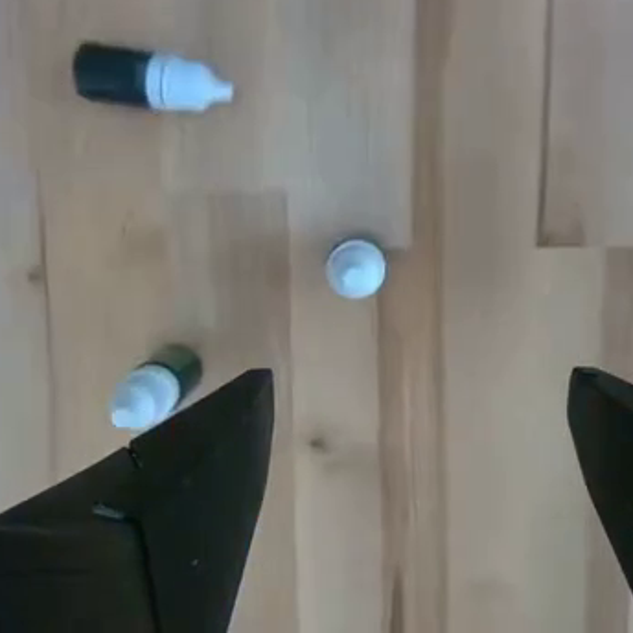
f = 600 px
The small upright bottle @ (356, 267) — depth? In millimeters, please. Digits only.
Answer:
171
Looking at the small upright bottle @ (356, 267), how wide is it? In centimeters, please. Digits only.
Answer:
1.8
